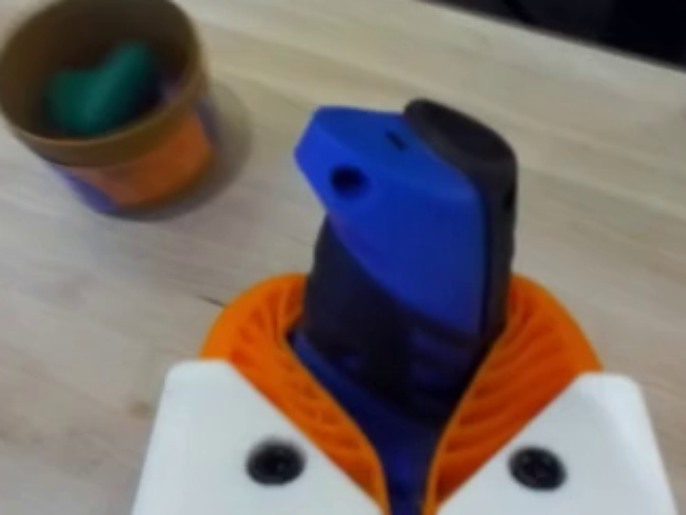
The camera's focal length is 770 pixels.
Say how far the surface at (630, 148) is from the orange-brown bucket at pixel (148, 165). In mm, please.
342

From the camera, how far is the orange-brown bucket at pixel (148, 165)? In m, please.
0.514

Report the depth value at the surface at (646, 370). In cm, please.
47.5

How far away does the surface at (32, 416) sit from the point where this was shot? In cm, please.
49.7

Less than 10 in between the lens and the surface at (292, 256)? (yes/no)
no

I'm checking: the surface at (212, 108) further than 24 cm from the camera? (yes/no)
yes

